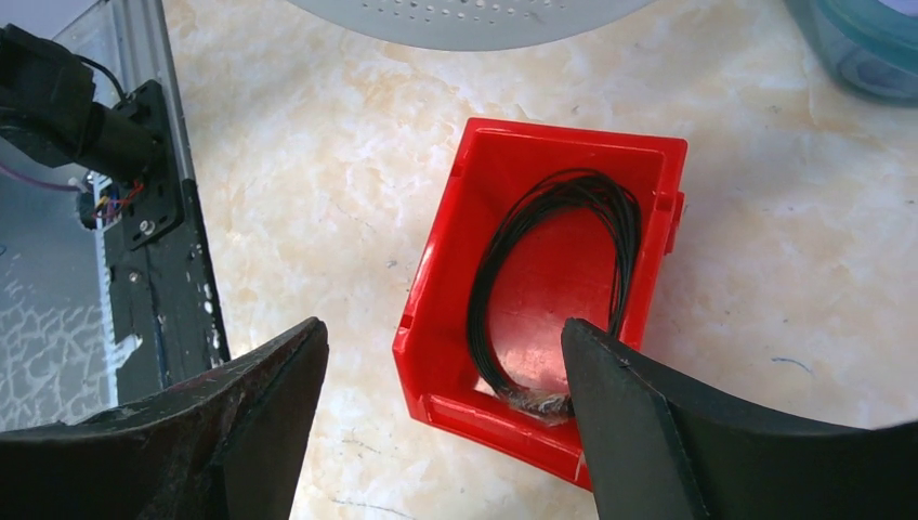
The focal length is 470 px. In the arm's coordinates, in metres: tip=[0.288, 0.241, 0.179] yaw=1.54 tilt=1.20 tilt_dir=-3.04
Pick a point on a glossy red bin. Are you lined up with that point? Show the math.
Glossy red bin: at (552, 286)
Spot straight below the gripper: (535, 370)
Gap right in the picture ≈ 0.014 m
Gap up in the picture ≈ 0.053 m
Picture right, in the arm's axes = (cos(yaw), sin(yaw)) = (cos(1.54), sin(1.54)) = (0.031, 1.000)
Picture up, in the arm's axes = (-sin(yaw), cos(yaw)) = (-1.000, 0.031)
Move = gap right * picture right + gap up * picture up = 0.014 * (0.031, 1.000) + 0.053 * (-1.000, 0.031) = (-0.053, 0.016) m
Target = tip + move = (0.288, 0.241) + (-0.053, 0.016) = (0.235, 0.257) m
Distance to move = sqrt((-0.053)^2 + 0.016^2) = 0.055 m
Lined up (within 0.02 m)? 0.055 >= 0.02, so no
